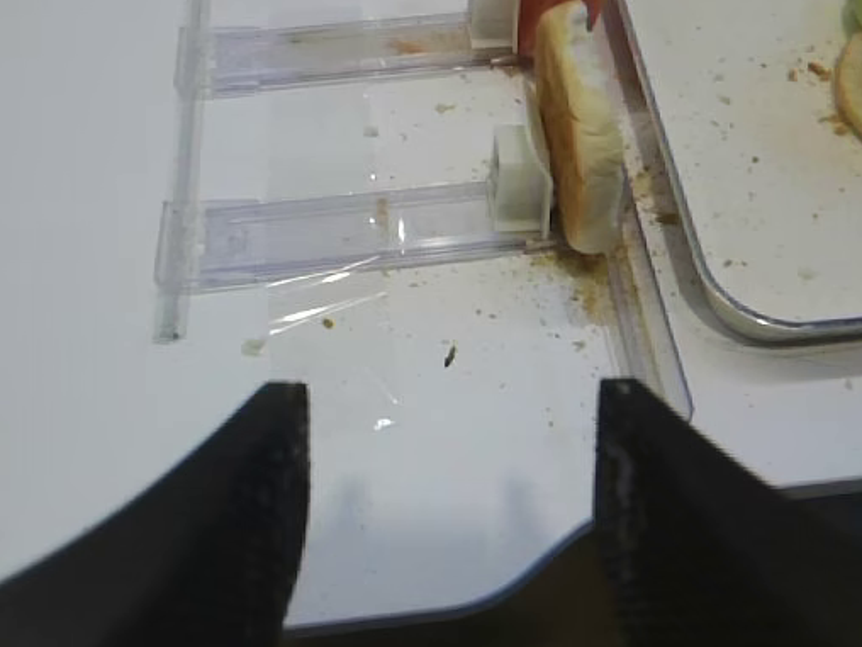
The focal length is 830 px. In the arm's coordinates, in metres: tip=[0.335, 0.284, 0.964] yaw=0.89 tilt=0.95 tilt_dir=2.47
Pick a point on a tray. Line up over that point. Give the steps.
Tray: at (750, 323)
Going straight down, the gripper lands at: (454, 627)
Gap right in the picture ≈ 0.105 m
Gap up in the picture ≈ 0.094 m
Picture right, in the arm's axes = (cos(yaw), sin(yaw)) = (cos(0.89), sin(0.89)) = (0.629, 0.777)
Picture up, in the arm's axes = (-sin(yaw), cos(yaw)) = (-0.777, 0.629)
Move = gap right · picture right + gap up · picture up = 0.105 · (0.629, 0.777) + 0.094 · (-0.777, 0.629) = (-0.007, 0.141) m
New position = tip + move = (0.335, 0.284) + (-0.007, 0.141) = (0.328, 0.425) m
Length of the move = √((-0.007)² + 0.141²) = 0.141 m
Lined up before moving (within 0.02 m)? 0.141 ≥ 0.02, so no
